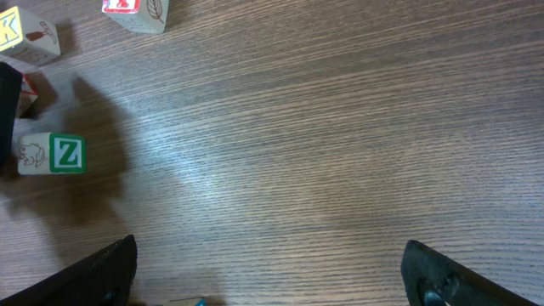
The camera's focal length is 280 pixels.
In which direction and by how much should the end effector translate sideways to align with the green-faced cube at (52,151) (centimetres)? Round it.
left: 16 cm
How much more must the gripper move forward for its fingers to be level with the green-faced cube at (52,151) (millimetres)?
108 mm
